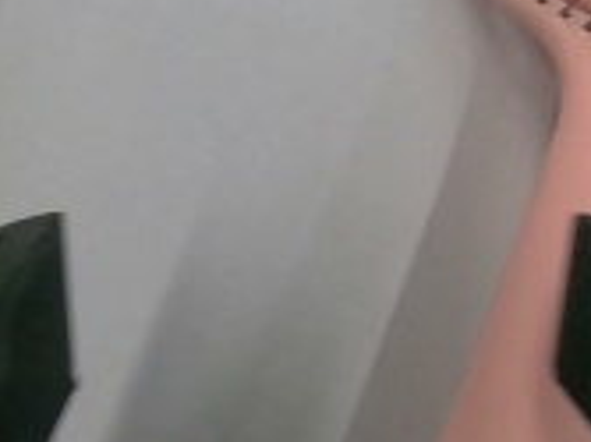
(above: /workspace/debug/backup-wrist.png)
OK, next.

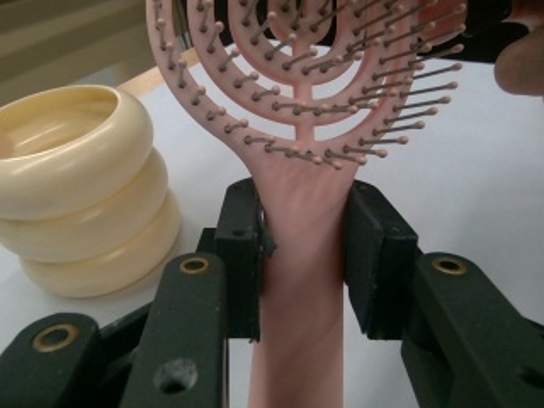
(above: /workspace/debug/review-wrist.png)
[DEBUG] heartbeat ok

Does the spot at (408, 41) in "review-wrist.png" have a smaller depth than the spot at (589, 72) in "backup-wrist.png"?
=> Yes
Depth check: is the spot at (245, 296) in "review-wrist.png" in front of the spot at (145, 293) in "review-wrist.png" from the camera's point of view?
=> Yes
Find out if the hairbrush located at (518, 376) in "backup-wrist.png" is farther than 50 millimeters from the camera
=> Yes
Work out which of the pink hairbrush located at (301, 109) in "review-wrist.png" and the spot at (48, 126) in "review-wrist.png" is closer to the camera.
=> The pink hairbrush located at (301, 109) in "review-wrist.png"
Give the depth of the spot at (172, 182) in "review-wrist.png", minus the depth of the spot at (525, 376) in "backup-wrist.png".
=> 201 millimeters
